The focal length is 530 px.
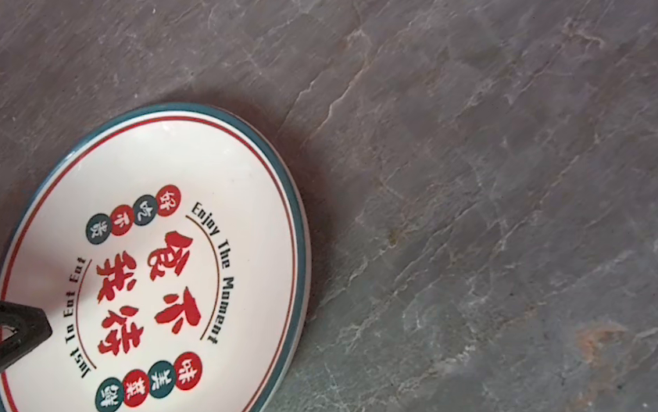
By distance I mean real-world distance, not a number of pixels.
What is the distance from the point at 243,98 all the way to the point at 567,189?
0.19 m

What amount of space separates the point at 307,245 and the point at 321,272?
0.098ft

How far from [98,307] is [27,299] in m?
0.05

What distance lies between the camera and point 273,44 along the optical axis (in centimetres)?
33.6

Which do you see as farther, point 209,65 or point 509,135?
point 209,65

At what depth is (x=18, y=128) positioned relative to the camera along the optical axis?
390mm

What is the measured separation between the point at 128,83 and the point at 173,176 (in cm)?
9.5

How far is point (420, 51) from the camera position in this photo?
0.30m

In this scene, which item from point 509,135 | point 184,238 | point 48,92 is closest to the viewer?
point 509,135

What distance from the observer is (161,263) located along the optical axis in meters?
0.30

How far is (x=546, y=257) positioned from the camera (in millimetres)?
245

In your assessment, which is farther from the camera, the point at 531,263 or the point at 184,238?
the point at 184,238

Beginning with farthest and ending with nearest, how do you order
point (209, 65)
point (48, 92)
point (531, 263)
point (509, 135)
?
point (48, 92) > point (209, 65) > point (509, 135) > point (531, 263)

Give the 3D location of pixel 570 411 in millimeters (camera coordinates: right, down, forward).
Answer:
(102, 82, 221)

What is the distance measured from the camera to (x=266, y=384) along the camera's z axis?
0.23 meters

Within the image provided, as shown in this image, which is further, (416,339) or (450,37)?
(450,37)

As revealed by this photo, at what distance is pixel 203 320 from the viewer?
275mm

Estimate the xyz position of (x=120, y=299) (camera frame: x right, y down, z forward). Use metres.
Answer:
(-0.120, 0.051, 0.297)

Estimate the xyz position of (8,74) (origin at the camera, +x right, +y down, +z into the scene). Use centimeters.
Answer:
(-25.0, -9.4, 41.4)

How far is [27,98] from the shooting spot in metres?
0.40

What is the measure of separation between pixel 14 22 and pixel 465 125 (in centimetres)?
37.0

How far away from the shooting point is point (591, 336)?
8.99 inches

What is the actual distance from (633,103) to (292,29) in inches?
7.55
